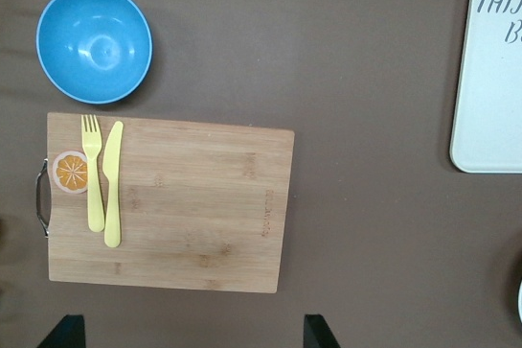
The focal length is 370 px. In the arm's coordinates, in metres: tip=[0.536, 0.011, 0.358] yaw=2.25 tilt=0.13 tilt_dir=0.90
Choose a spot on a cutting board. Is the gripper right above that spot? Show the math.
Cutting board: pixel (203, 187)
Where the gripper would land: (203, 173)
Gap right in the picture ≈ -0.001 m
Gap up in the picture ≈ -0.020 m
Picture right, in the arm's axes = (cos(yaw), sin(yaw)) = (cos(2.25), sin(2.25)) = (-0.628, 0.778)
Picture up, in the arm's axes = (-sin(yaw), cos(yaw)) = (-0.778, -0.628)
Move = gap right × picture right + gap up × picture up = -0.001 × (-0.628, 0.778) + (-0.020) × (-0.778, -0.628) = (0.016, 0.012) m
Target = tip + move = (0.536, 0.011) + (0.016, 0.012) = (0.552, 0.023) m
Length of the move = √(0.016² + 0.012²) = 0.02000 m
Lined up (within 0.02 m)? 0.02000 ≥ 0.02, so no
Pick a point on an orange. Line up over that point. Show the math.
Orange: pixel (69, 168)
Where the gripper would land: (203, 173)
Gap right in the picture ≈ -0.178 m
Gap up in the picture ≈ 0.013 m
Picture right, in the arm's axes = (cos(yaw), sin(yaw)) = (cos(2.25), sin(2.25)) = (-0.628, 0.778)
Picture up, in the arm's axes = (-sin(yaw), cos(yaw)) = (-0.778, -0.628)
Move = gap right × picture right + gap up × picture up = -0.178 × (-0.628, 0.778) + 0.013 × (-0.778, -0.628) = (0.102, -0.147) m
Target = tip + move = (0.536, 0.011) + (0.102, -0.147) = (0.638, -0.136) m
Length of the move = √(0.102² + (-0.147)²) = 0.179 m
Already lined up (within 0.02 m)? 0.179 ≥ 0.02, so no
